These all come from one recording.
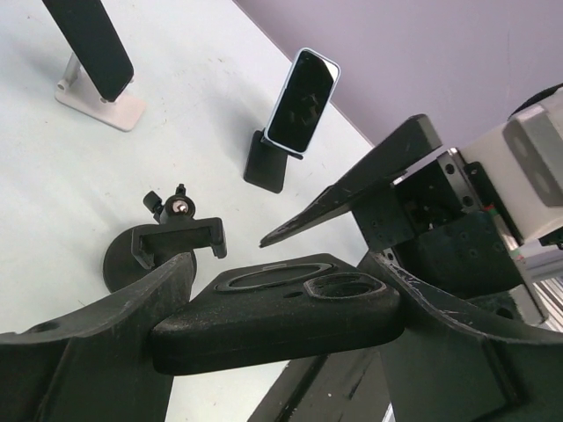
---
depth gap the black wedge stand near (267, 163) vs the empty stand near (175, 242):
308 mm
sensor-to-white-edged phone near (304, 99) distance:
526 mm
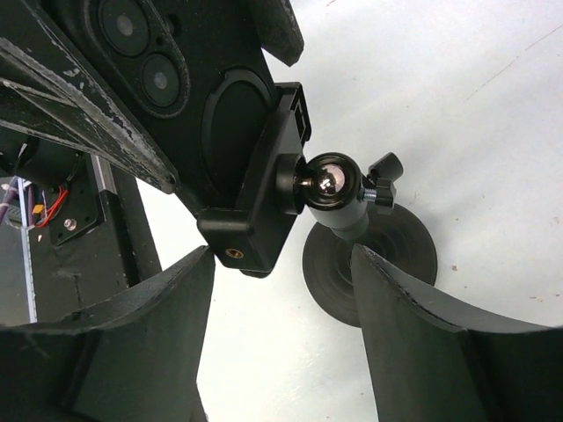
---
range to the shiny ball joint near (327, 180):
147 mm
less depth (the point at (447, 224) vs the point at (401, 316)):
The point at (401, 316)
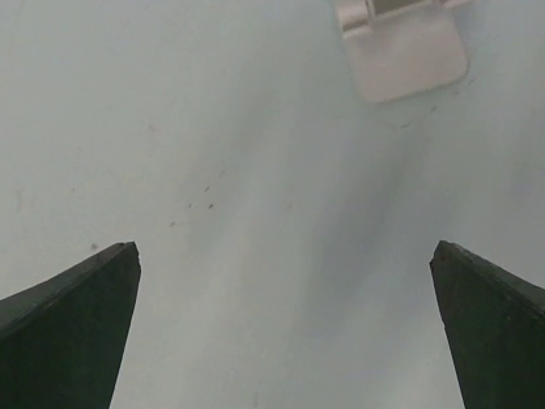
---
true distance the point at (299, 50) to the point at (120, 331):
233 mm
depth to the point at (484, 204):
286 mm
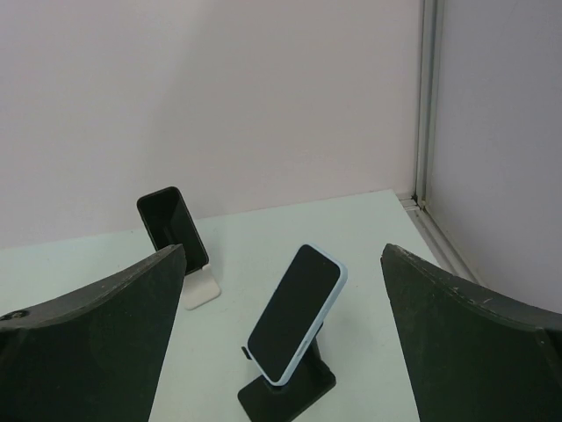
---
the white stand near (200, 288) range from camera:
612 mm
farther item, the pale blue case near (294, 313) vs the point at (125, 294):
The pale blue case near (294, 313)
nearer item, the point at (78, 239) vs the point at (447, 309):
The point at (447, 309)
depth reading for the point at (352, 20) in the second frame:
398 mm
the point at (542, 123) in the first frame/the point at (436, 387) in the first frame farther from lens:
The point at (542, 123) in the first frame
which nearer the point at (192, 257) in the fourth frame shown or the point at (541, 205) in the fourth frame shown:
The point at (541, 205) in the fourth frame shown
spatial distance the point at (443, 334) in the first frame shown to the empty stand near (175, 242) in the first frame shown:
254 mm
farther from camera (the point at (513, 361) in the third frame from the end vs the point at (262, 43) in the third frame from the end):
The point at (262, 43) in the third frame from the end
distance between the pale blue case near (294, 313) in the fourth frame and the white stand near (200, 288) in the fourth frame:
293 mm
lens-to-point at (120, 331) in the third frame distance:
138 mm
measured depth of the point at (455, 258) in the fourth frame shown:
615 mm
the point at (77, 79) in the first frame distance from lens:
504 mm
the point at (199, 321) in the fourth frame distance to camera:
557 mm
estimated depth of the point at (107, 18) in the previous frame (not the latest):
356 mm
